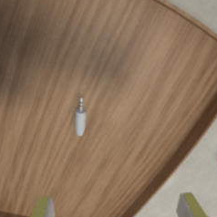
- Depth of the tray at x=34, y=75 from the viewer (m)?
- 0.185 m.
- Given 0.3 m, is the plug at x=80, y=119 nearer the camera than that? (yes/no)
- Yes.
- How far back from the lens is the surface at x=174, y=99 (m)?
- 0.225 m.
- Where along the depth axis is the surface at x=37, y=181, counting from the camera (m)?
- 0.250 m.
